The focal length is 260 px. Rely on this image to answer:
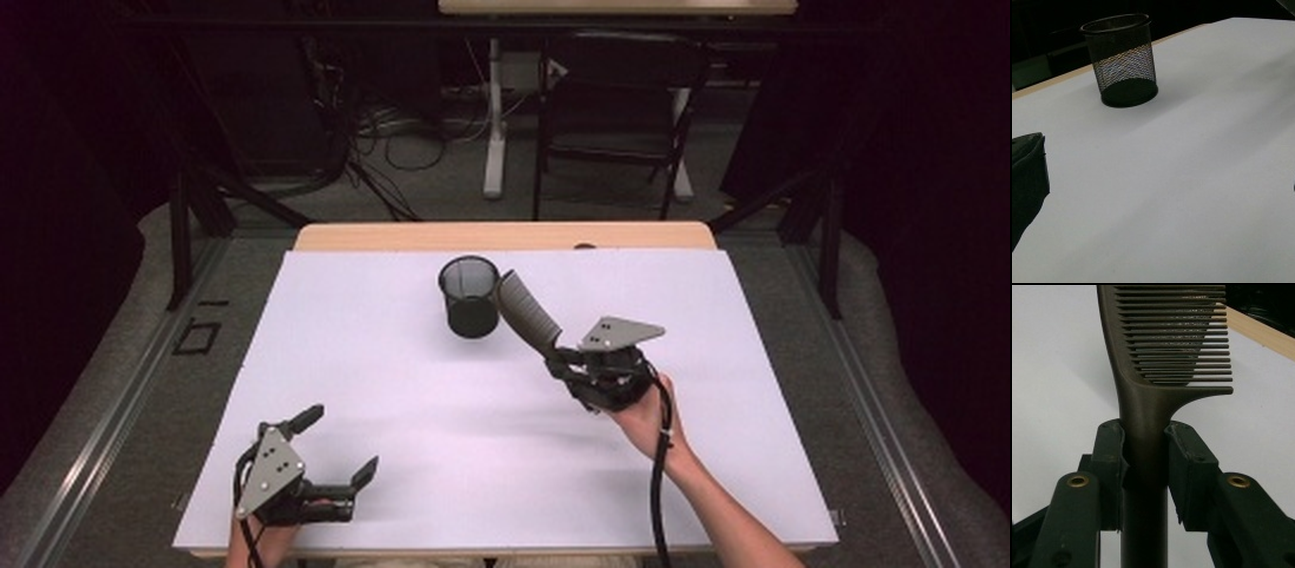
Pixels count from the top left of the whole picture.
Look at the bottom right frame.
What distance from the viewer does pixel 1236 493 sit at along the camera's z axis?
0.220 ft

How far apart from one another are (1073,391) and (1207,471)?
0.221m

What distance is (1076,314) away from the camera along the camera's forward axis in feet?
1.204

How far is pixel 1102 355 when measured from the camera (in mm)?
311

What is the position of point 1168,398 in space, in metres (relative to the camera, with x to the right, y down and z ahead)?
(0.005, -0.010, 0.094)

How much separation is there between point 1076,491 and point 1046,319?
358 mm

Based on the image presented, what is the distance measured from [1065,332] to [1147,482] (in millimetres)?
306

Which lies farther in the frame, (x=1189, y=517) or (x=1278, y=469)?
(x=1278, y=469)

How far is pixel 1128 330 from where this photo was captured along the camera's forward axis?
9.4cm

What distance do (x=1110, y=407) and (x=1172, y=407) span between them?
17.1 cm

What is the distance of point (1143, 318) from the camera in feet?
0.306

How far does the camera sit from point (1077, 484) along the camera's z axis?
0.066 metres

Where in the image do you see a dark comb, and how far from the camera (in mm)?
(1168,361), 96 mm

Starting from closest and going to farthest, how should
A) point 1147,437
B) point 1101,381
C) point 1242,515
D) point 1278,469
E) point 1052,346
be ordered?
point 1242,515
point 1147,437
point 1278,469
point 1101,381
point 1052,346

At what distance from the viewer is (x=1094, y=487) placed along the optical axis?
0.065 m

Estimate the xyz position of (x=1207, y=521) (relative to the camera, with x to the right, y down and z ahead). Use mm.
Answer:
(15, 28, 77)

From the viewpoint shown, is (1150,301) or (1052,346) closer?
(1150,301)

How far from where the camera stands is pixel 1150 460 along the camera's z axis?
0.304 feet
